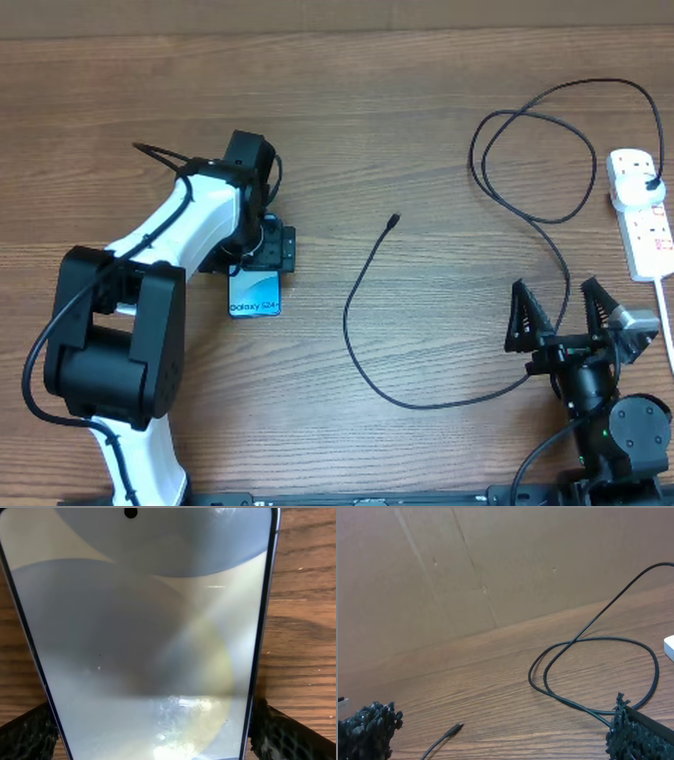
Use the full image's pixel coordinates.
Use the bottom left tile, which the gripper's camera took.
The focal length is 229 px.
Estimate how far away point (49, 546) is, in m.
0.064
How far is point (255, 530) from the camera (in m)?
0.061
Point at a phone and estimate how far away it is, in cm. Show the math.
Pixel: (144, 634)
Endpoints: (25, 634), (262, 634)
Size in pixels = 262 - 25 = 237 px
Physical size ~ 7.9 cm
Depth = focal length * physical size / size in pixels = 229 * 7.9 / 237 = 7.6 cm
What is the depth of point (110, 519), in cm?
6.0
